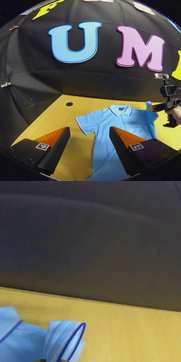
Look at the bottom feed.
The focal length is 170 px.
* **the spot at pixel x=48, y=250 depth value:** 26 cm.
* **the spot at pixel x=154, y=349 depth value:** 28 cm.
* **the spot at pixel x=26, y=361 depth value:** 20 cm.
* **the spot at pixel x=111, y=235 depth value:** 23 cm.
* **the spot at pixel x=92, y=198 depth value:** 19 cm.
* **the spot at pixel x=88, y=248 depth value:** 25 cm.
